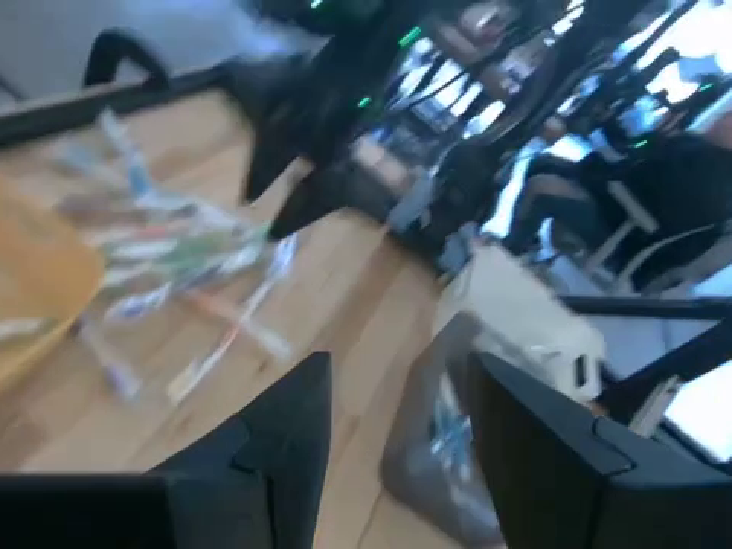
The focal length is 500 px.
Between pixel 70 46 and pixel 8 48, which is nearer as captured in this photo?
pixel 8 48

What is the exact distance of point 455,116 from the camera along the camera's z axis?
2.900 meters

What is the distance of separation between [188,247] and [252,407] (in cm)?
43.1

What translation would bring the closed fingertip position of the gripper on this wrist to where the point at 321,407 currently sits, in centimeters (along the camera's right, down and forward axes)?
(-1.7, 0.3, -2.6)

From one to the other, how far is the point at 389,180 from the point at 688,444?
608mm

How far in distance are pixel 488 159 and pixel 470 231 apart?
138 millimetres

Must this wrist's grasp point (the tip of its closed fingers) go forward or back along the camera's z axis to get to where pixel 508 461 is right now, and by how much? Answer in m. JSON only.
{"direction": "back", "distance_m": 0.026}

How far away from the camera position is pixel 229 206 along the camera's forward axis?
545 millimetres

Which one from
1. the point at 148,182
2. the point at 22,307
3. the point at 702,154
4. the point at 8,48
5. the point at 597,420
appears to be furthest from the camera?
the point at 702,154

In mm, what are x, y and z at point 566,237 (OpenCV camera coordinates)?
(922, -172, 2275)

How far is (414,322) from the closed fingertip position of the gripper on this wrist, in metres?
0.490

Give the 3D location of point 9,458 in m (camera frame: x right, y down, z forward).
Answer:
(-0.216, 0.112, 0.294)

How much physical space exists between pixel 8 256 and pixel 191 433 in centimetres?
18.5

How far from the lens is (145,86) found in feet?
1.903

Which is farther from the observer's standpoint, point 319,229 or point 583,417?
point 319,229

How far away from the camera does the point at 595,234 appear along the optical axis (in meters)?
2.185

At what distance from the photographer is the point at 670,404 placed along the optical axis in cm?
63.9

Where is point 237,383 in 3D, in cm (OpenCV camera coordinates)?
(-10.8, 9.2, 41.3)

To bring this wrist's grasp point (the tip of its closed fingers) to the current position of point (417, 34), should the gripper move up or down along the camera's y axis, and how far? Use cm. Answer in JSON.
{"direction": "up", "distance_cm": 18.9}

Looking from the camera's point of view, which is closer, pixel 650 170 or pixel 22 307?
pixel 22 307

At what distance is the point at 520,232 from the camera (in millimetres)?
2390

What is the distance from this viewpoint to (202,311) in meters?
0.439

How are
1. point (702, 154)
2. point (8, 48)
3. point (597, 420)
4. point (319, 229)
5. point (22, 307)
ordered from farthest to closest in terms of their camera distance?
point (702, 154) > point (8, 48) > point (319, 229) > point (22, 307) > point (597, 420)

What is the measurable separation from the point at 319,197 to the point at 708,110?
85.16 inches

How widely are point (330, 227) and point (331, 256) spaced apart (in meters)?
0.051

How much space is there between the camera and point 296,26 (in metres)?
0.308

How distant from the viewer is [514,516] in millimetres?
81
